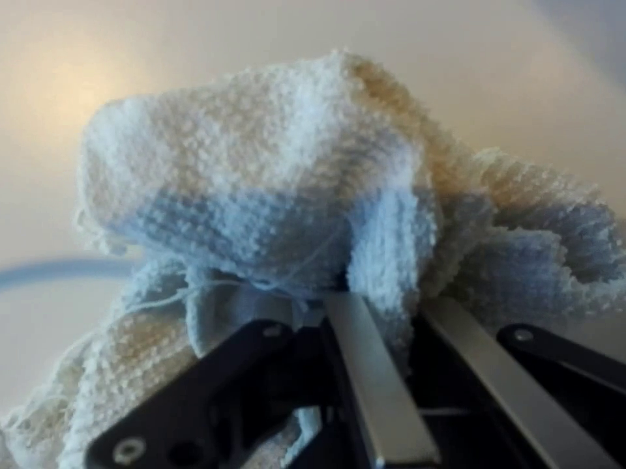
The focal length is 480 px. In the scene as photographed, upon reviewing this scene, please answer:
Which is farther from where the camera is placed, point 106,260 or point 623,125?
point 623,125

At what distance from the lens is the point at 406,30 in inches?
6.58

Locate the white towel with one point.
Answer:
(256, 156)

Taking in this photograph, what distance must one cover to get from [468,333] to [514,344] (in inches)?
0.61

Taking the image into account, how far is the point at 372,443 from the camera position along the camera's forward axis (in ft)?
0.25

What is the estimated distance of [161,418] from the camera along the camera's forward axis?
0.09 m

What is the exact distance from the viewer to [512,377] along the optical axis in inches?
3.92

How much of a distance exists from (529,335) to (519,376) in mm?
30

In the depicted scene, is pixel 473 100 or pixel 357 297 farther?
pixel 473 100

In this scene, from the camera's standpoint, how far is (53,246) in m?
0.15

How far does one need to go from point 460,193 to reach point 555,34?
9.5cm

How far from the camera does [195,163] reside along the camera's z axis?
0.393 ft

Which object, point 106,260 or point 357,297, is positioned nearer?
point 357,297

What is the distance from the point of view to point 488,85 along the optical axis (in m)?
0.18

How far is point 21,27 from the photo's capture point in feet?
0.48

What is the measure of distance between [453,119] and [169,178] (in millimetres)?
107

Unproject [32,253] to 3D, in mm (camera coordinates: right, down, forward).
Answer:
(-94, 6, 154)

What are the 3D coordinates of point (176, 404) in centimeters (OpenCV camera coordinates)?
(-2.6, 3.2, 8.9)
